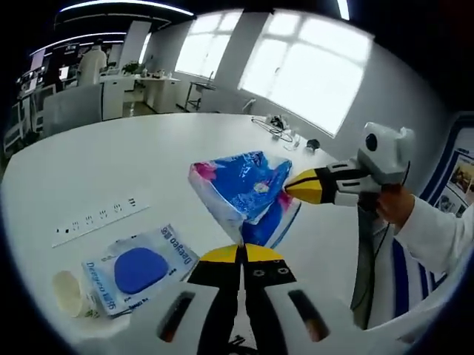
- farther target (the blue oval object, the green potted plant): The green potted plant.
